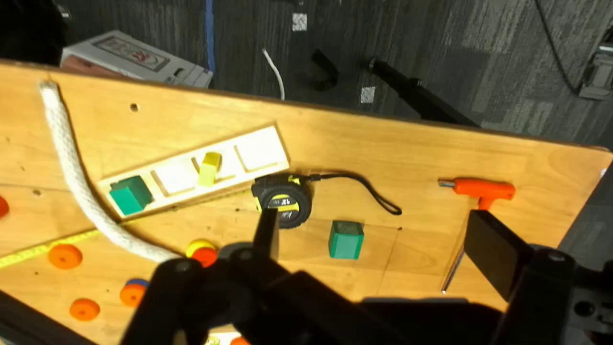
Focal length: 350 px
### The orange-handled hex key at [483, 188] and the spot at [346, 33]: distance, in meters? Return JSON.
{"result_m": 0.906}

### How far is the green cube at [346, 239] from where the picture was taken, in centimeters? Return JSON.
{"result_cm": 43.2}

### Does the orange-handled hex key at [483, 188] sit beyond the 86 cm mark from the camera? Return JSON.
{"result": false}

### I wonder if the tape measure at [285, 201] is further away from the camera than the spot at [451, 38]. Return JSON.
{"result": false}

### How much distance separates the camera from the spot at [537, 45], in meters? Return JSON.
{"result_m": 1.227}

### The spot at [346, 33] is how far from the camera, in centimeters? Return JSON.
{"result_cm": 117.7}

